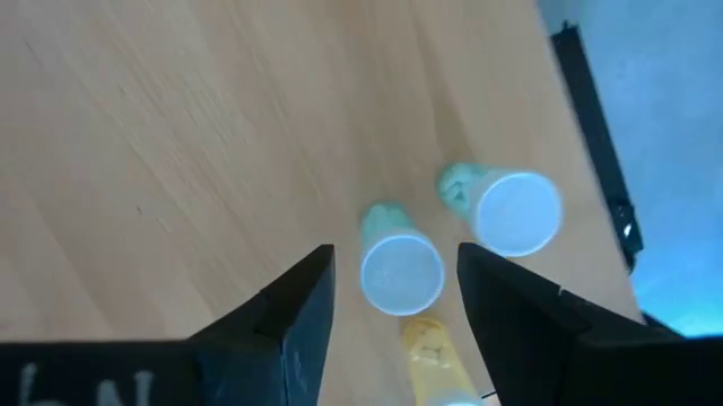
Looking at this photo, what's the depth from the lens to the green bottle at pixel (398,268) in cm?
11 centimetres
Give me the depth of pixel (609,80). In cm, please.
101 centimetres
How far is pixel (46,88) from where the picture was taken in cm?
29 centimetres
